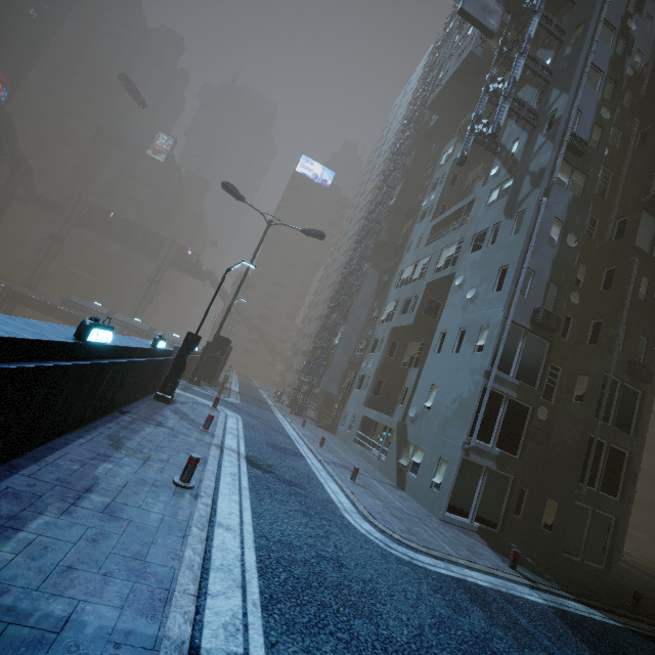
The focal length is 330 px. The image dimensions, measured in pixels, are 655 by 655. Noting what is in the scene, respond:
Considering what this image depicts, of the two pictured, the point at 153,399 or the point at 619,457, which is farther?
the point at 619,457

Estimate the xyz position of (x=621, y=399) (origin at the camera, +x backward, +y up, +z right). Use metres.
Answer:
(-15.60, -3.44, 14.02)

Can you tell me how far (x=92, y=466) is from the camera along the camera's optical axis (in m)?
6.07

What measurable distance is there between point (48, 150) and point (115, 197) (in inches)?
1145

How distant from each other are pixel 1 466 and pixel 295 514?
17.9 ft

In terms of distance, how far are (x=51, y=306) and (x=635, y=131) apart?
62685 mm

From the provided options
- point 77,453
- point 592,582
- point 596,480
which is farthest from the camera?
point 596,480

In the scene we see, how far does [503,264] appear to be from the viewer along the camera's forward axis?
15227 millimetres

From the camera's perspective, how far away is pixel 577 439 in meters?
14.9

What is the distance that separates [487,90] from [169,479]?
83.9 feet

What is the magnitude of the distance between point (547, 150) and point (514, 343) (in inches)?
381

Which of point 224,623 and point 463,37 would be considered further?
point 463,37

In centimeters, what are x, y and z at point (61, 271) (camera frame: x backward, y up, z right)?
(-6781, 1155, -5499)

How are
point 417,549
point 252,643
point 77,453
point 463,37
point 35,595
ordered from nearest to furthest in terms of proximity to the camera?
point 35,595
point 252,643
point 77,453
point 417,549
point 463,37

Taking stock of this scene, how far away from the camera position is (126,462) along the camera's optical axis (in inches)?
267

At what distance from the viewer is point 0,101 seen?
4475 centimetres

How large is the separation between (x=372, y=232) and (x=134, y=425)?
28.0 meters

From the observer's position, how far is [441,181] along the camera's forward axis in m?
27.4

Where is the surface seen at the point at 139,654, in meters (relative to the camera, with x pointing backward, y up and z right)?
(-3.04, -3.04, -1.74)

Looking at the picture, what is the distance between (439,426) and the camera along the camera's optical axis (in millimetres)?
14562

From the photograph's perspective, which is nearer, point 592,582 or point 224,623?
point 224,623

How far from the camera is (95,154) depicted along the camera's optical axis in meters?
74.5

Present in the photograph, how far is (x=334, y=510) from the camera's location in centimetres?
896
